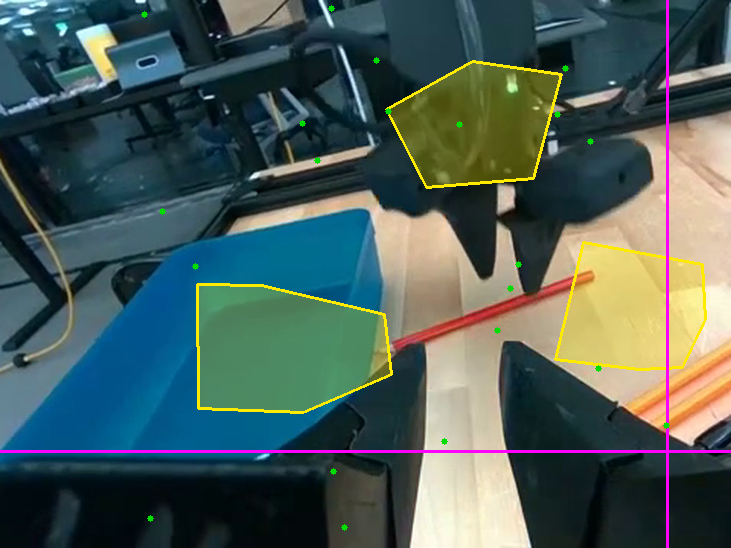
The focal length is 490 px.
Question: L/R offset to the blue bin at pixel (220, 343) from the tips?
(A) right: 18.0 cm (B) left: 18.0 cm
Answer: B

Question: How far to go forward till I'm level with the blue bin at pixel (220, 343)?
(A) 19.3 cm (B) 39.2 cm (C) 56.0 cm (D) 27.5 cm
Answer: D

